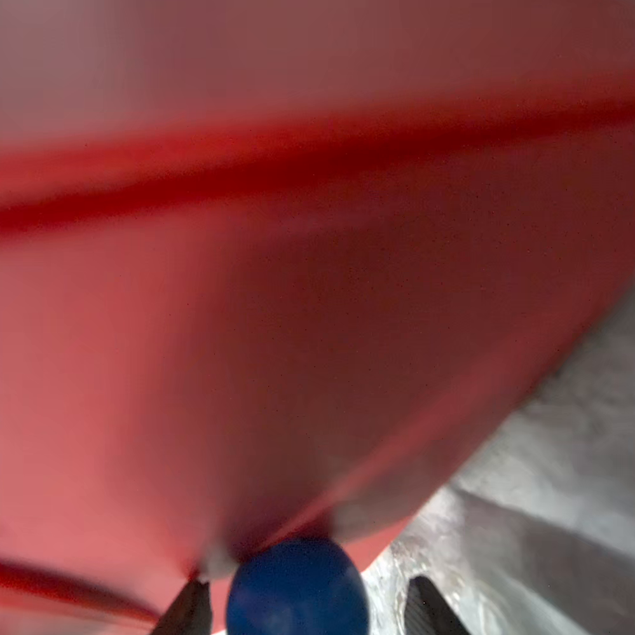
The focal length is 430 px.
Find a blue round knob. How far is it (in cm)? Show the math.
Location: (296, 602)
Opposite edges: (226, 624), (368, 624)
Size in pixels = 368 − 226 = 142 px
Actual size ≈ 2.7 cm
Distance = focal length × actual size ÷ size in pixels = 430 × 2.7 ÷ 142 = 8.2 cm
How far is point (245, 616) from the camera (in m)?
0.079
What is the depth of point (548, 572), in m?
0.069
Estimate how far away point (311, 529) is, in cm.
8.3
